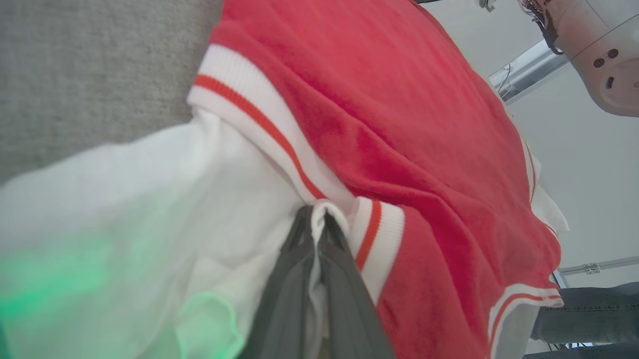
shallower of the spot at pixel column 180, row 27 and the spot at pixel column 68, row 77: the spot at pixel column 68, row 77
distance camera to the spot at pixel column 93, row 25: 5.7cm
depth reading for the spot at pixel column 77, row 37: 5.4cm
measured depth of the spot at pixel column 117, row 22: 6.0cm
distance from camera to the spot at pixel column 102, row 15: 5.9cm
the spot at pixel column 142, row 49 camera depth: 6.2cm
